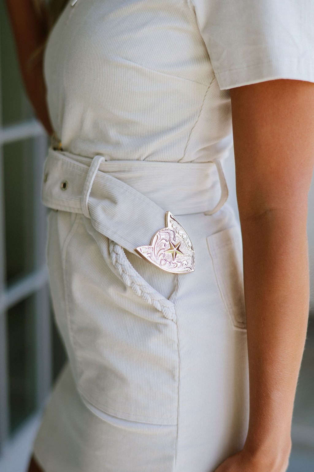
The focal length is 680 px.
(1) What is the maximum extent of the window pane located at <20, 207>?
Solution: 0.316 metres
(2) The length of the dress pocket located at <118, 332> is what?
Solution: 0.239 metres
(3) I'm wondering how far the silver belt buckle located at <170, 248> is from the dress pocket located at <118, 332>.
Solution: 0.109 metres
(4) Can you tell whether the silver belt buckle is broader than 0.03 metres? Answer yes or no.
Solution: Yes
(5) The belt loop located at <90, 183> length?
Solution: 0.064 metres
